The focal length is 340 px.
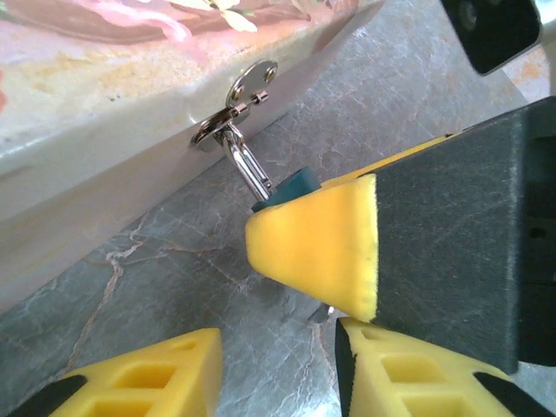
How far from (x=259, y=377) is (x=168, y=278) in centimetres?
5.4

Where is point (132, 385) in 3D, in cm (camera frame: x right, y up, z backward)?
(-2.8, -3.5, -6.7)

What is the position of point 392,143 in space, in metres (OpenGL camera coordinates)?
(0.093, 0.052, -0.268)

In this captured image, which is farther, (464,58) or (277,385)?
(464,58)

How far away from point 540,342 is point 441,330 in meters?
0.024

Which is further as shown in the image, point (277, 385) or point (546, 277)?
point (277, 385)

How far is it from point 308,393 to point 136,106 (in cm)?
13.3

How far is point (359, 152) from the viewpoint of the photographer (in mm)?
240

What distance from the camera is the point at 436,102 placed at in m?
0.352

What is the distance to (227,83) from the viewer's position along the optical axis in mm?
83

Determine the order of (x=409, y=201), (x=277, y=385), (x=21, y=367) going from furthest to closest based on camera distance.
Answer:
(x=277, y=385) → (x=21, y=367) → (x=409, y=201)

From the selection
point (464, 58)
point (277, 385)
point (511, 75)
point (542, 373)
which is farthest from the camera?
point (511, 75)

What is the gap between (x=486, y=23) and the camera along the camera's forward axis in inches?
4.33

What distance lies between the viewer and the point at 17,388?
9.9 cm

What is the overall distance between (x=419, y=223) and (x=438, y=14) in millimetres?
561

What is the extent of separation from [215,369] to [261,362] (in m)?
0.065

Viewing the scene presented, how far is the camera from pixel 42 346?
10.6cm

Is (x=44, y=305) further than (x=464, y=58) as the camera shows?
No

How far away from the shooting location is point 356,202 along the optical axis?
77 millimetres

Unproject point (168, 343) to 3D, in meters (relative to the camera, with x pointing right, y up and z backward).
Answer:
(-0.024, -0.030, -0.077)

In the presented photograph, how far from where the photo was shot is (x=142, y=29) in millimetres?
68

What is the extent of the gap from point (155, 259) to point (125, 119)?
3.34 inches

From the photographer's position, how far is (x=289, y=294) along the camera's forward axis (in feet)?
0.525
